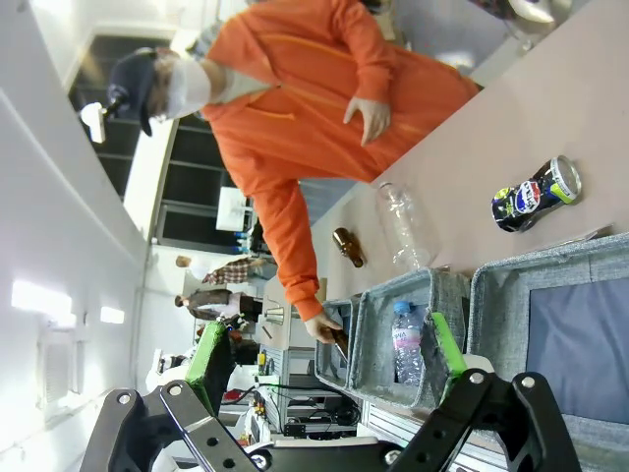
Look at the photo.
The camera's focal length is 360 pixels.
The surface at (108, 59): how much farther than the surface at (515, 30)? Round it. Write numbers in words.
Eight feet.
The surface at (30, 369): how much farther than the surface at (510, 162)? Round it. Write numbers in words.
Four feet.
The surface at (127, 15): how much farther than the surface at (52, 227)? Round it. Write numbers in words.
Five feet.
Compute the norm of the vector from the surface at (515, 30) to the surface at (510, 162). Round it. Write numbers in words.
Five feet.
